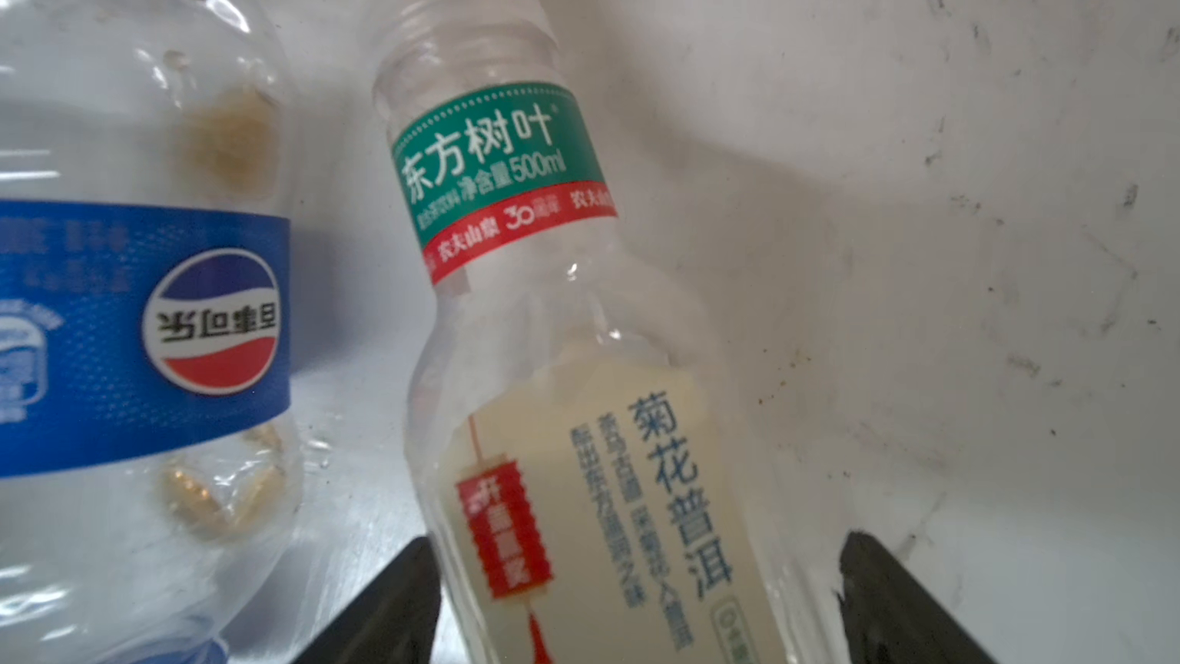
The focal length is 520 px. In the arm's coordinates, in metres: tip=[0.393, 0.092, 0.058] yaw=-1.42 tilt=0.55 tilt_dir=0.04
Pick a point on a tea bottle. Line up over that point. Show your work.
Tea bottle: at (604, 462)
Going straight down, the gripper lands at: (639, 570)
Gap right in the picture ≈ -0.007 m
Gap up in the picture ≈ 0.023 m
Picture right, in the arm's axes = (cos(yaw), sin(yaw)) = (cos(-1.42), sin(-1.42)) = (0.150, -0.989)
Picture up, in the arm's axes = (-sin(yaw), cos(yaw)) = (0.989, 0.150)
Move = gap right · picture right + gap up · picture up = -0.007 · (0.150, -0.989) + 0.023 · (0.989, 0.150) = (0.022, 0.010) m
Goal = tip + move = (0.393, 0.092) + (0.022, 0.010) = (0.415, 0.102) m
Length of the move = √(0.022² + 0.010²) = 0.024 m
Lined up before moving (within 0.02 m)? 0.024 ≥ 0.02, so no
